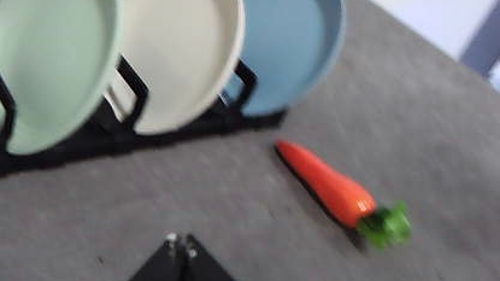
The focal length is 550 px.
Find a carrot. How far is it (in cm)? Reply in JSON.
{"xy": [345, 197], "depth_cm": 56.2}
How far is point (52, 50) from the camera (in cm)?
52.3
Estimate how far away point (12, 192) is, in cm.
48.8
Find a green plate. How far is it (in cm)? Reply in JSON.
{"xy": [50, 28], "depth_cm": 53.0}
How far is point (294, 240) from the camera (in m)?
0.53
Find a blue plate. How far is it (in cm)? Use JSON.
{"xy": [294, 4], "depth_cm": 66.9}
